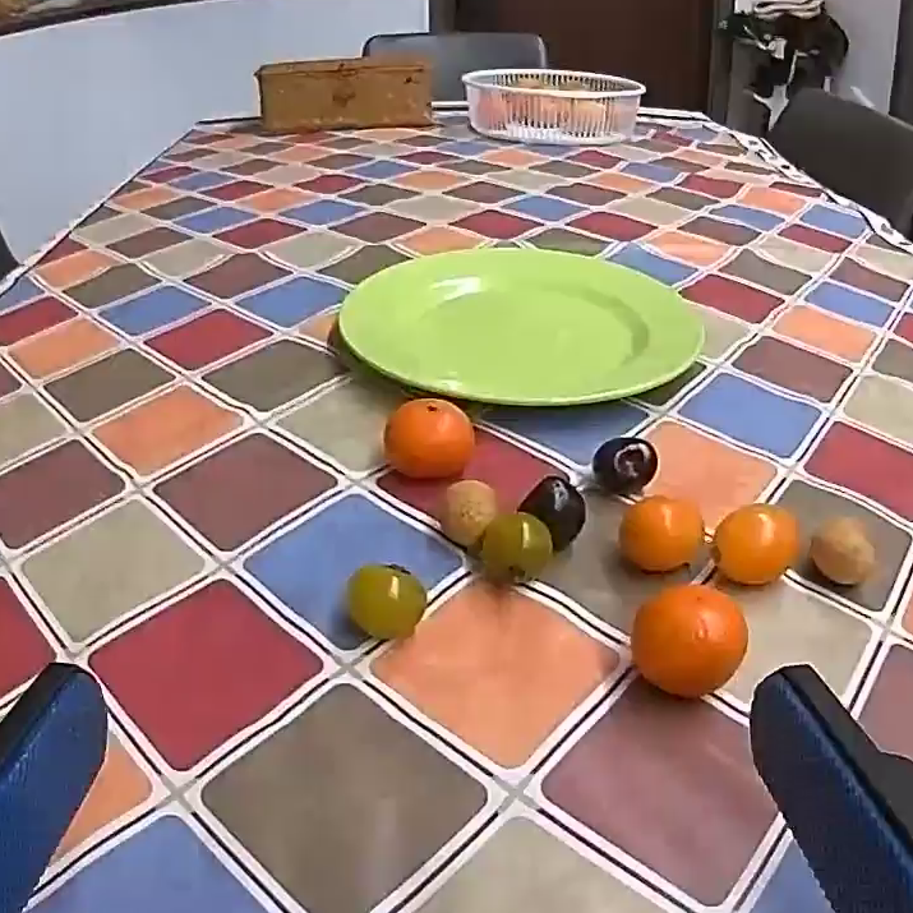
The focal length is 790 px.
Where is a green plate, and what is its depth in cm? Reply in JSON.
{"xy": [497, 326], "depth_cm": 48.5}
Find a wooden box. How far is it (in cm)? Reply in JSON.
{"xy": [305, 95], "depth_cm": 104.5}
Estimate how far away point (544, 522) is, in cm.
30.7
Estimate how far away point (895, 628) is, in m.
0.271
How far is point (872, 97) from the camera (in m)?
1.800
